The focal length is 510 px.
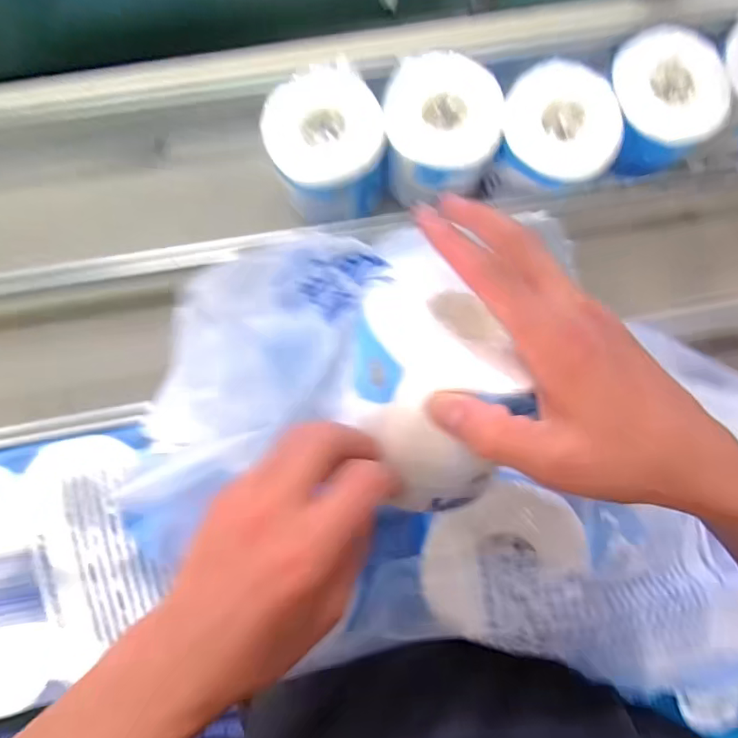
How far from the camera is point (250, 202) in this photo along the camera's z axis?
63.8cm

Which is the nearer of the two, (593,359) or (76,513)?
(593,359)

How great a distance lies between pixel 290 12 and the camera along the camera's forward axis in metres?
1.62

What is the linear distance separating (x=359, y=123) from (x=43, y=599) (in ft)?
1.68

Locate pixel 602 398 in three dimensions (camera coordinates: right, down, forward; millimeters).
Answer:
(105, 13, 231)

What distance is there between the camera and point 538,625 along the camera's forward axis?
31.2cm

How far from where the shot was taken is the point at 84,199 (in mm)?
578

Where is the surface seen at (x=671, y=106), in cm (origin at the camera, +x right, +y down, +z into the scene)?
(29.0, -25.2, 49.1)

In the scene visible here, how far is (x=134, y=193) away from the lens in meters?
0.60

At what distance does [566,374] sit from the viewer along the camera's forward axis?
0.23m

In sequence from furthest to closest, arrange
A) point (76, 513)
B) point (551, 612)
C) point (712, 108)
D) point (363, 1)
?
point (363, 1)
point (712, 108)
point (76, 513)
point (551, 612)

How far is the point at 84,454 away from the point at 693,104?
0.65 meters

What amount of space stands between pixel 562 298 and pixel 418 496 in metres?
0.13

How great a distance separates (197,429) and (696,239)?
56.9 centimetres

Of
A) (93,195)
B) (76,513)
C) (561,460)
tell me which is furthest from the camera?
(93,195)

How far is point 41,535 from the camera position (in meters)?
0.44

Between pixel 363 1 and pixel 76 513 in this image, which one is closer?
pixel 76 513

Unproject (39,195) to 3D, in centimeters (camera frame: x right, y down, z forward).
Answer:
(-37.0, -19.5, 57.5)

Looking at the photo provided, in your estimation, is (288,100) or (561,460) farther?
(288,100)

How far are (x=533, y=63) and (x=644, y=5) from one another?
28.5cm

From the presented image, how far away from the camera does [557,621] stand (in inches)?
12.60

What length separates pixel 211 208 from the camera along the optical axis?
2.074 feet

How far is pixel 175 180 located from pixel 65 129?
0.12 meters
